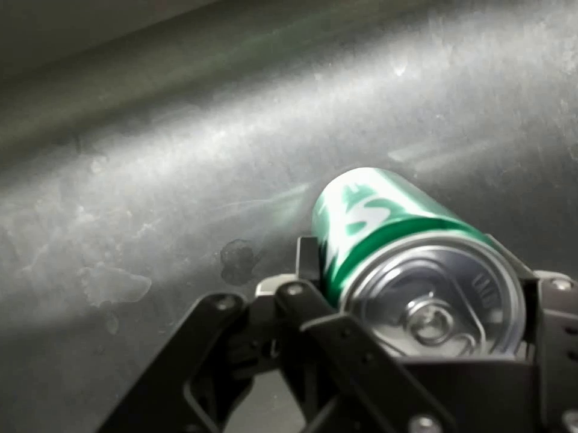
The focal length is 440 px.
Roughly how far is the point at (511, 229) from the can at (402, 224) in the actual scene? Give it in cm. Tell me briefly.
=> I'd say 11.3 cm.
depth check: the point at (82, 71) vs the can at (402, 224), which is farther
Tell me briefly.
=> The point at (82, 71) is further.
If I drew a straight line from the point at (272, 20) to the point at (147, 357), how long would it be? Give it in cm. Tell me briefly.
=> Around 17.7 cm.
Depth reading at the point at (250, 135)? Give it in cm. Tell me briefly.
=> The depth is 21.4 cm.
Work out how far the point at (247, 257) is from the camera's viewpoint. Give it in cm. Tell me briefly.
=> I'd estimate 22.2 cm.
